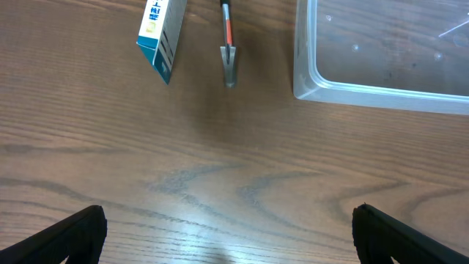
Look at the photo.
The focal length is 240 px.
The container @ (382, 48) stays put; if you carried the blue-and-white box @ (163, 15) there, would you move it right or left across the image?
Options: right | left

right

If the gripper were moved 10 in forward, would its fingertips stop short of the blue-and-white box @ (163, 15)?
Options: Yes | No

No

